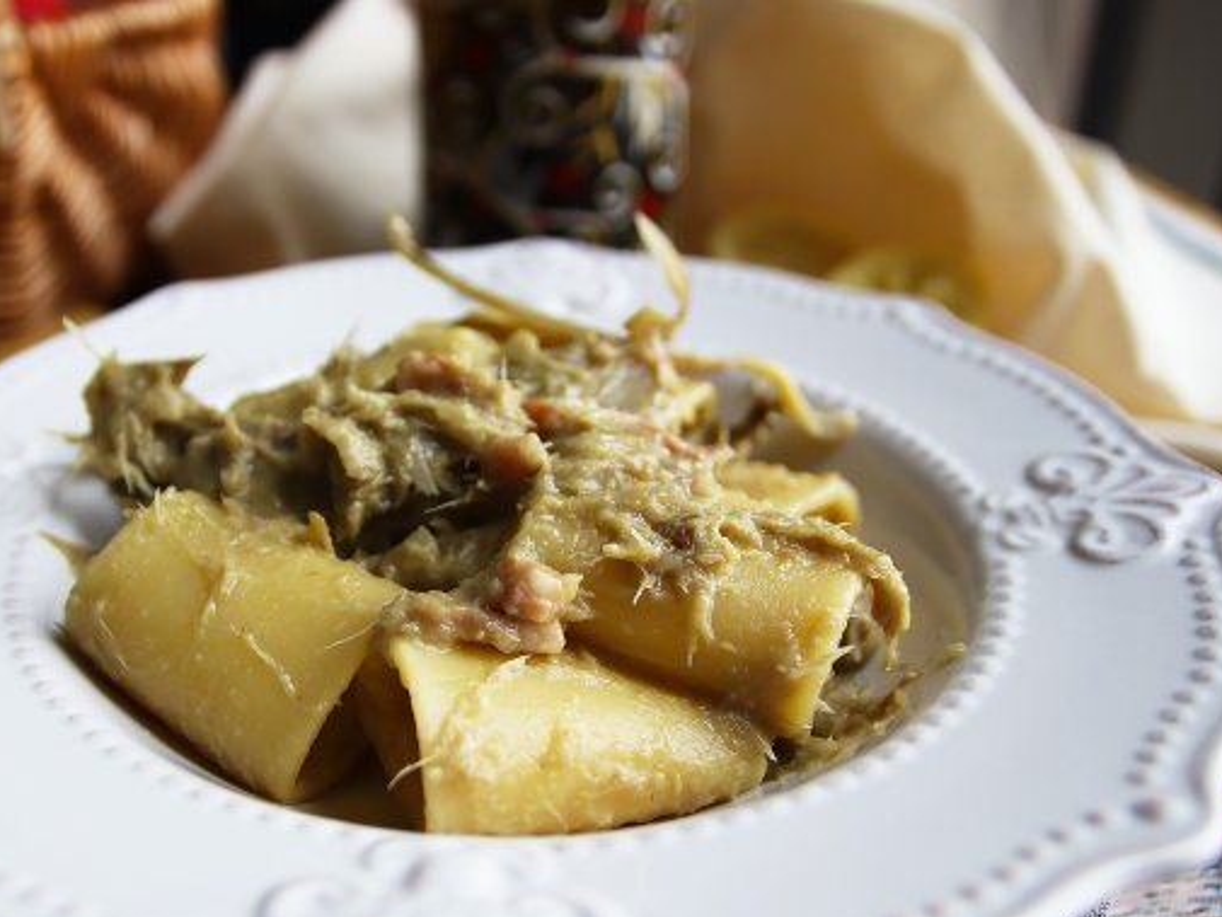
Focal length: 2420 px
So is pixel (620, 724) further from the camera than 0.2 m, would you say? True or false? True.
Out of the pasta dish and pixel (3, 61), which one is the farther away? Pixel (3, 61) sits farther back.
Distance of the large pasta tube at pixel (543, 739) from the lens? 0.34 m or so.
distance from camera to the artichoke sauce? 0.38 m.
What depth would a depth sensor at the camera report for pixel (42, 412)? 0.43 m from the camera.
